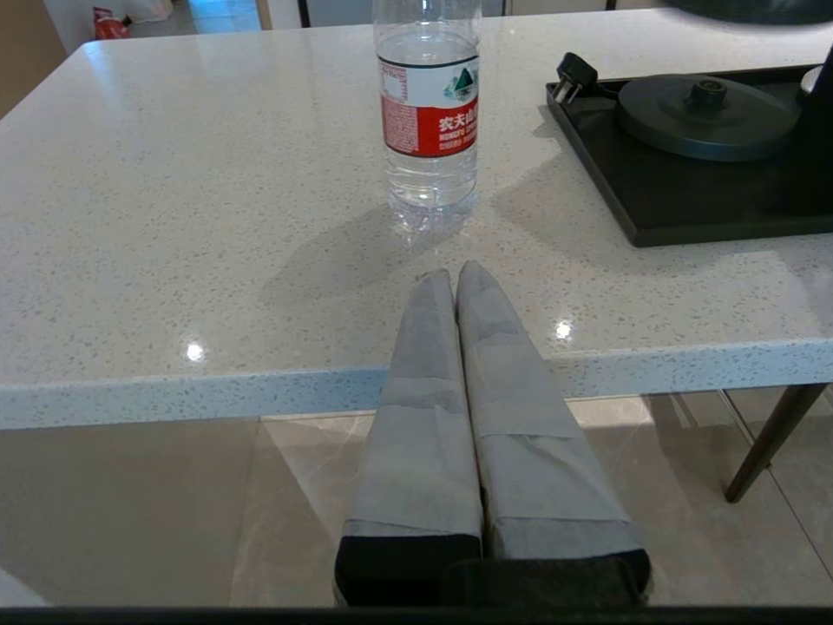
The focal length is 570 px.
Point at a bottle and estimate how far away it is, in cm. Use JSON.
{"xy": [425, 29], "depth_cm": 31.5}
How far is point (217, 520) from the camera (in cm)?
105.8
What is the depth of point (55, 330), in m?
0.354
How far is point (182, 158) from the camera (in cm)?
50.1
